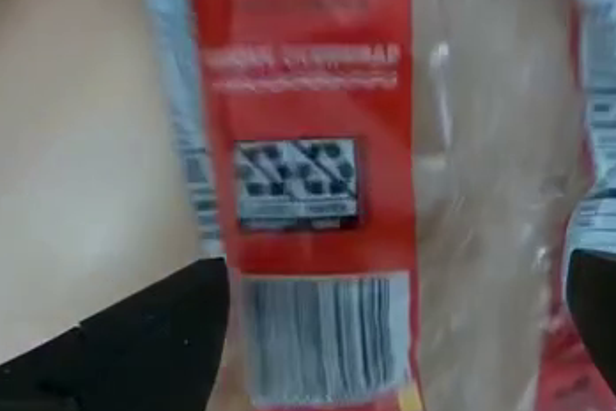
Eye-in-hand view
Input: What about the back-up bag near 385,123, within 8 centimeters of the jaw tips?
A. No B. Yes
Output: B
